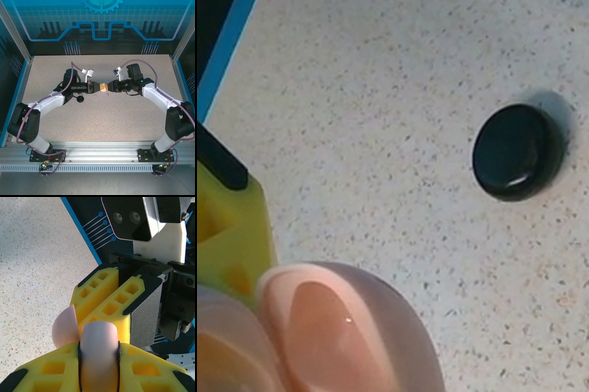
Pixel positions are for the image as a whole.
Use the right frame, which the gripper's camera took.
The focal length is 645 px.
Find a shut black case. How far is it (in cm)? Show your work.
Position in the image: (517, 151)
Edge pixels: (481, 187), (551, 118)
Apparent span = sqrt((551 - 481)^2 + (187 - 118)^2) = 98 px
Actual span: about 4.8 cm
Depth = focal length * actual span / apparent span = 645 * 4.8 / 98 = 31.6 cm
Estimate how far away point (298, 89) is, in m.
0.52
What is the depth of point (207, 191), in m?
0.12
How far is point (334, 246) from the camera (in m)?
0.44
